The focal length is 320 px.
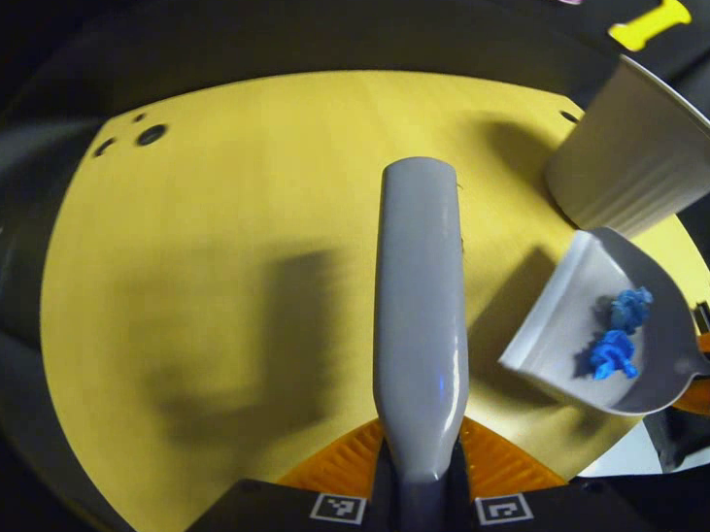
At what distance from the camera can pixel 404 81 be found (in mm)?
457

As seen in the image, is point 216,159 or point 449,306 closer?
point 449,306

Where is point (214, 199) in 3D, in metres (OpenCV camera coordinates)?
(-0.161, -0.083, 0.318)

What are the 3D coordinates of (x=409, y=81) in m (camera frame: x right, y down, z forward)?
(0.075, -0.377, 0.460)

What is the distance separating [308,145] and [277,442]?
0.362m

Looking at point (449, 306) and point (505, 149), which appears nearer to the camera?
point (449, 306)

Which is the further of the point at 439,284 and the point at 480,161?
the point at 480,161

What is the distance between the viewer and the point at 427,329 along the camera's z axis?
10.4 centimetres

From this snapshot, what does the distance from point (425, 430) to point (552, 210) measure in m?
0.381

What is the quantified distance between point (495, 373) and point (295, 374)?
0.183m

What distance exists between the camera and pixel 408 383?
0.097 m

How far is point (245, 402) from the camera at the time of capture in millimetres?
236

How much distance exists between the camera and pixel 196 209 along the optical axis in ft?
1.023

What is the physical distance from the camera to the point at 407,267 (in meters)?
0.115

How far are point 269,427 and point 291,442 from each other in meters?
0.023

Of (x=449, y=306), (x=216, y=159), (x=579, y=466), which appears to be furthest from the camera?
(x=216, y=159)

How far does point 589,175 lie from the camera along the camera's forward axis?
27.0 cm

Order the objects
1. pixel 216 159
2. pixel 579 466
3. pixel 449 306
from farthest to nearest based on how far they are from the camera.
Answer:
pixel 216 159 → pixel 579 466 → pixel 449 306

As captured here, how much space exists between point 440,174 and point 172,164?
36.3 cm

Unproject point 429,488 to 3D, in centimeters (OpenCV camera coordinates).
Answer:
(2.1, 8.8, 8.0)

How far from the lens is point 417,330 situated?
0.104m

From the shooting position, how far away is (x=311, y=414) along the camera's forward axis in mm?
233

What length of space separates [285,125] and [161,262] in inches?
9.70
